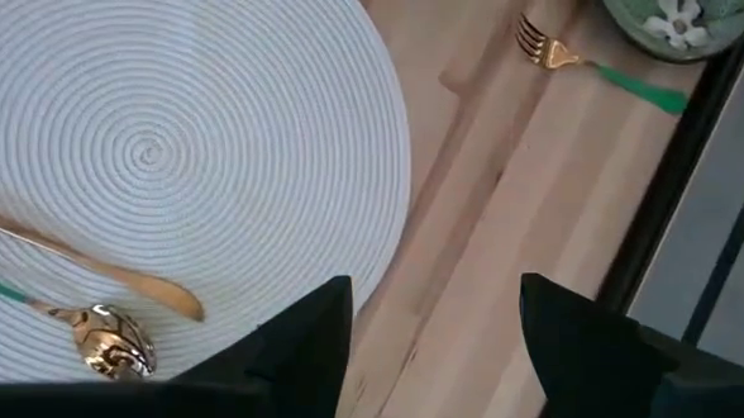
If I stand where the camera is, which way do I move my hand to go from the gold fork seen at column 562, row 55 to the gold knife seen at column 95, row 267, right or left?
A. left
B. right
A. left
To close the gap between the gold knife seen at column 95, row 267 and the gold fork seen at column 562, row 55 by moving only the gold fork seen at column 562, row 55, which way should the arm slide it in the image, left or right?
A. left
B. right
A. left
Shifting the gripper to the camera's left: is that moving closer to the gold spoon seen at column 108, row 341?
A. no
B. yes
B. yes
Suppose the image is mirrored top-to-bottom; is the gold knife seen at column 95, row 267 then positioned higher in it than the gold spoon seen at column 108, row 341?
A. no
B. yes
A. no
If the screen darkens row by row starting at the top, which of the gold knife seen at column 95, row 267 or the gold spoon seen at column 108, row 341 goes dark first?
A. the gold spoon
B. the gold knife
B. the gold knife
